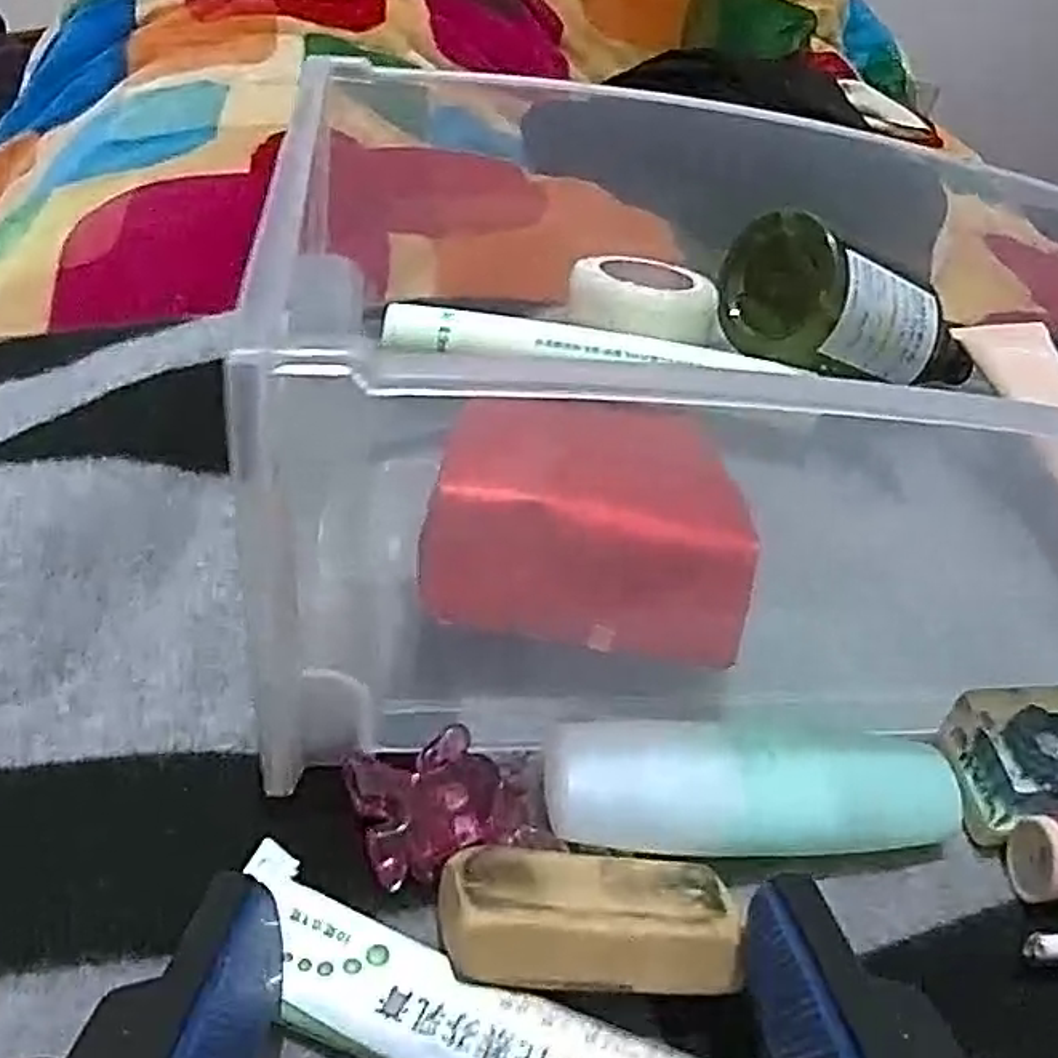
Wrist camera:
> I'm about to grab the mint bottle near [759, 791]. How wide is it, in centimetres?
2.1 cm
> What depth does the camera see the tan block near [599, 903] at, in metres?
0.120 m
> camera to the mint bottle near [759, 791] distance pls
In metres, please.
0.145 m
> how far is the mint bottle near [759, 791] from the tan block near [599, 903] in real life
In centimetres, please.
3.8 cm
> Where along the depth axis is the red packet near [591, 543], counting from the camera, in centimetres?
12.6 cm
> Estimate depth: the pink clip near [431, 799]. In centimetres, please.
14.2 cm
